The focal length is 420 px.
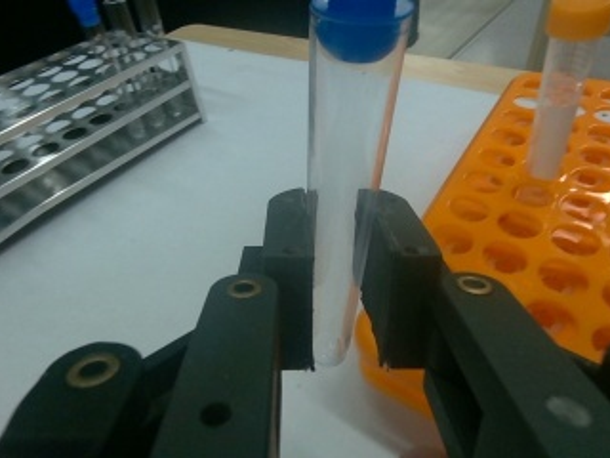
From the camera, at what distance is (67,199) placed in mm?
322

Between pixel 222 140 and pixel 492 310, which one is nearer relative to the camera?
pixel 492 310

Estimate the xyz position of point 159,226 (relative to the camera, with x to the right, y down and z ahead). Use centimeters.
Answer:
(-10.1, -0.2, 28.7)

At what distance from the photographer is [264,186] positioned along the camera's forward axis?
307mm

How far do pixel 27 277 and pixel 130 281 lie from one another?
0.07m

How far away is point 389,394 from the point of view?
17.1 cm

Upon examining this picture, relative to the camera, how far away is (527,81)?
0.912 feet

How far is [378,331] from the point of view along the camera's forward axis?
8.7cm

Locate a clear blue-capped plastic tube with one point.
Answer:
(349, 180)

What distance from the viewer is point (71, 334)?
0.23m

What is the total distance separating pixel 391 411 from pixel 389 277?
0.12 metres

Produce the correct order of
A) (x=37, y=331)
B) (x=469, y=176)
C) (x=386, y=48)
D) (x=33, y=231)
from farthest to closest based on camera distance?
(x=33, y=231) > (x=37, y=331) > (x=469, y=176) > (x=386, y=48)

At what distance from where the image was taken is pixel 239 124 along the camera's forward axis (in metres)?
0.38

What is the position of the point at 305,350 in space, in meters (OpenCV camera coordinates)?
(0.000, 0.024, 0.082)

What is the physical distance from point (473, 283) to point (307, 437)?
132mm

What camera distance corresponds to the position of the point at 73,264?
0.886ft

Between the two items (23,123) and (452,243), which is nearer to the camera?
(452,243)

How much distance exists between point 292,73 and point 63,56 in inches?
8.41
